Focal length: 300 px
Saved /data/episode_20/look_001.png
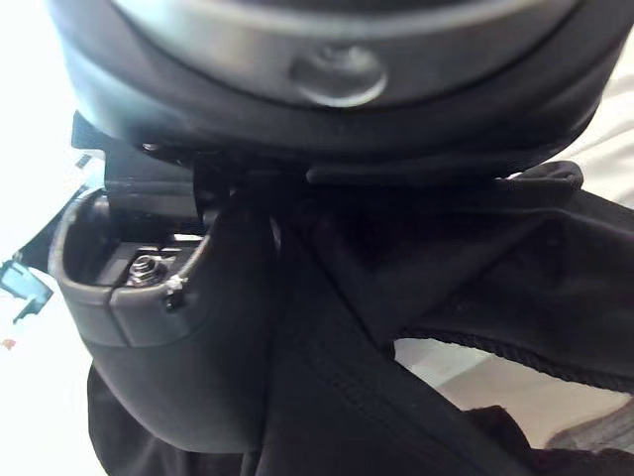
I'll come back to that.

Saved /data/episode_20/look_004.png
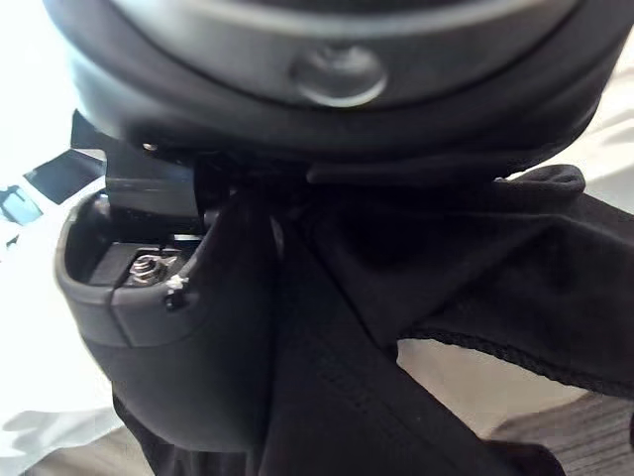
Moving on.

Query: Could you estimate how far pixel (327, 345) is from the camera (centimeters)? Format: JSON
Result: {"answer_cm": 6.8}
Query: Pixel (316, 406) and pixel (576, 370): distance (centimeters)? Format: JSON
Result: {"answer_cm": 7.2}
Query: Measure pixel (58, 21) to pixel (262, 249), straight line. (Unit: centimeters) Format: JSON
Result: {"answer_cm": 5.0}
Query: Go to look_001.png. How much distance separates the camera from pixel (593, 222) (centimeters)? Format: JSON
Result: {"answer_cm": 7.5}
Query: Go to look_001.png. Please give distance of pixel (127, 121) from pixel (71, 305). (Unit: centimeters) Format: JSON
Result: {"answer_cm": 3.3}
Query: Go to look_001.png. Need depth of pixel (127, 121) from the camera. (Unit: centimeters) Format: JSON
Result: {"answer_cm": 5.4}
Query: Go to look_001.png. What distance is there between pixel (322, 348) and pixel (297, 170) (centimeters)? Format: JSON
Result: {"answer_cm": 4.1}
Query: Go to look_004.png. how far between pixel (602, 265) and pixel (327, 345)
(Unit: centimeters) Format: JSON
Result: {"answer_cm": 8.0}
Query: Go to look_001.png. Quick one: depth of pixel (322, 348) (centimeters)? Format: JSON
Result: {"answer_cm": 6.9}
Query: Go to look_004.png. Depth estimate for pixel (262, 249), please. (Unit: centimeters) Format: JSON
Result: {"answer_cm": 7.0}
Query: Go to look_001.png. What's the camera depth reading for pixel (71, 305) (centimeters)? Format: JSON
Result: {"answer_cm": 5.1}
